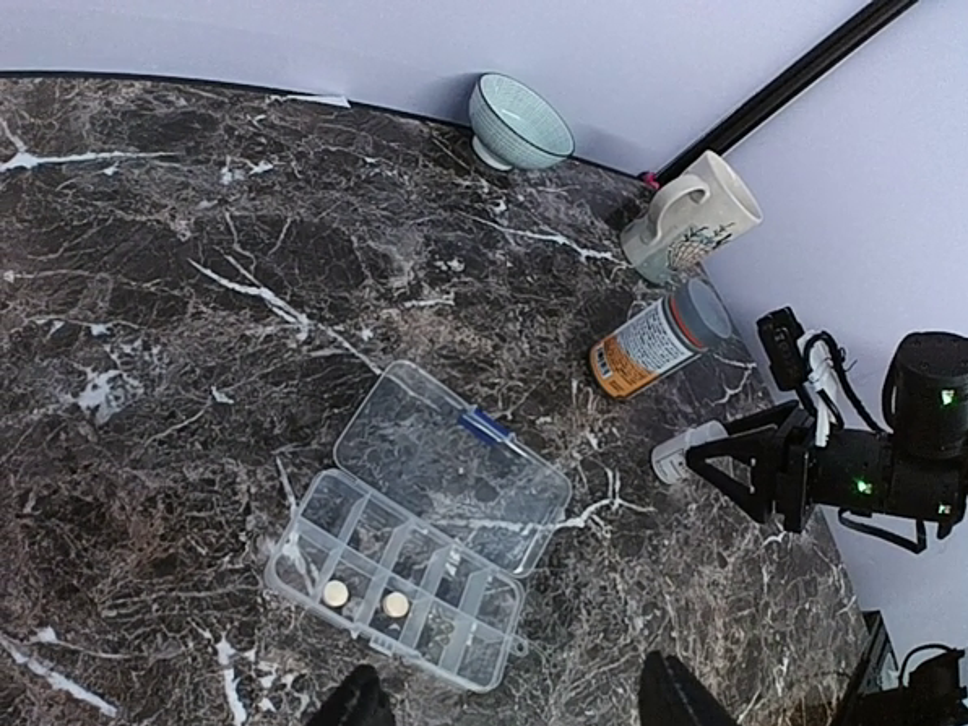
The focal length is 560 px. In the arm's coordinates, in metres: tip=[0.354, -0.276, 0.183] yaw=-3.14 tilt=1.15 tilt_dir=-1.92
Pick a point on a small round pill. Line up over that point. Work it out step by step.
Small round pill: pixel (337, 593)
Spot straight below the gripper: (278, 697)
Error right in the picture ≈ 0.020 m
Error up in the picture ≈ 0.052 m
Picture right, in the arm's axes = (cos(yaw), sin(yaw)) = (cos(-3.14), sin(-3.14)) = (-1.000, -0.002)
Picture up, in the arm's axes = (-sin(yaw), cos(yaw)) = (0.002, -1.000)
Move = error right * picture right + error up * picture up = 0.020 * (-1.000, -0.002) + 0.052 * (0.002, -1.000) = (-0.020, -0.052) m
Goal = tip + move = (0.354, -0.276) + (-0.020, -0.052) = (0.334, -0.328) m
Distance to move = sqrt((-0.020)^2 + (-0.052)^2) = 0.056 m
Lined up already (within 0.02 m)? 0.056 >= 0.02, so no
